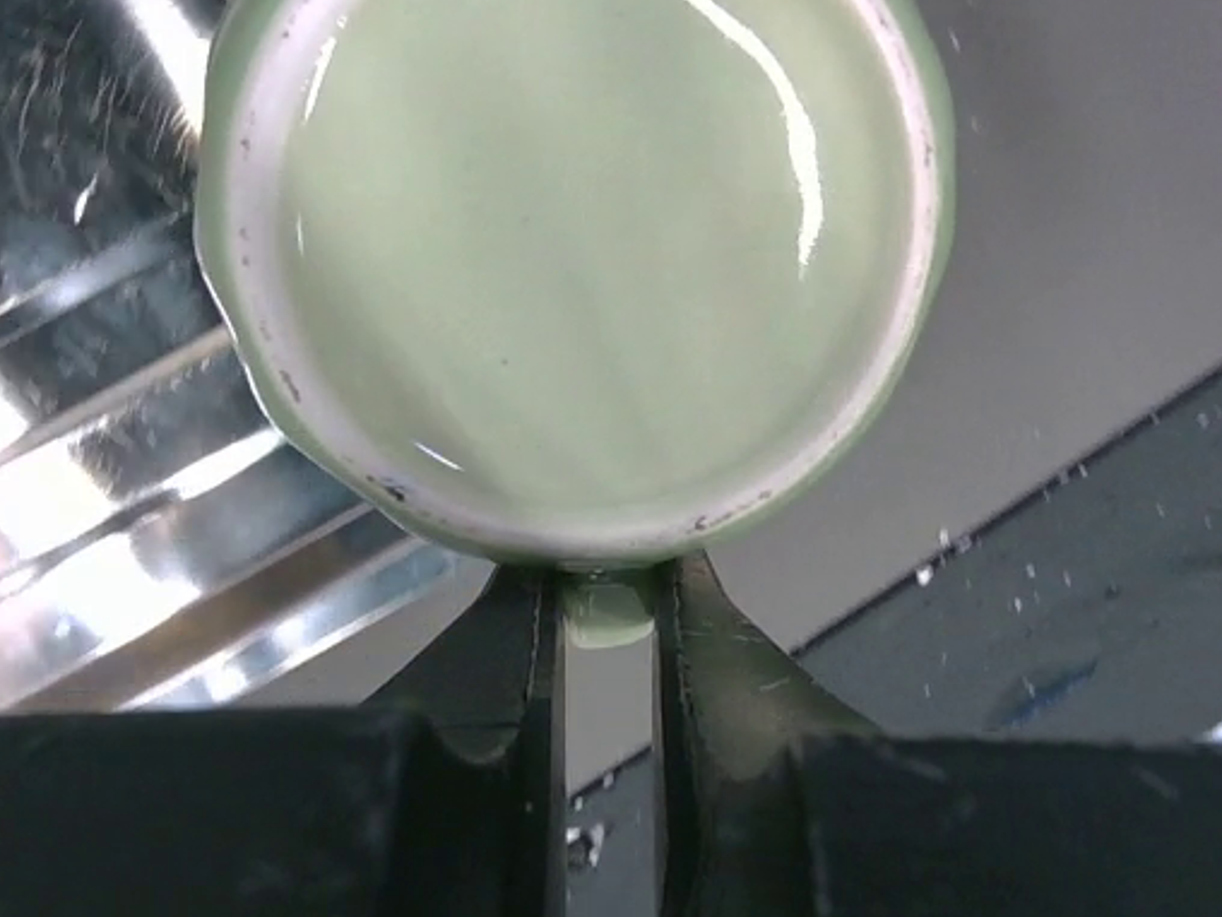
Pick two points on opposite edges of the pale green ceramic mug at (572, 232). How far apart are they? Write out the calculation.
Physical size: about 7.9 cm
Opposite edges: (196, 232), (948, 232)
Size in pixels = 948 - 196 = 752 px
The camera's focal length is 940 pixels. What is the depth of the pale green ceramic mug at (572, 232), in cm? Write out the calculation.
Distance = focal length * physical size / size in pixels = 940 * 7.9 / 752 = 9.9 cm
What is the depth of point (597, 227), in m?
0.10
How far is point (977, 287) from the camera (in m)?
0.23
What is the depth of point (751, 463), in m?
0.11
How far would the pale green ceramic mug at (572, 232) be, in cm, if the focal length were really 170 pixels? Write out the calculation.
Distance = focal length * physical size / size in pixels = 170 * 7.9 / 752 = 1.8 cm
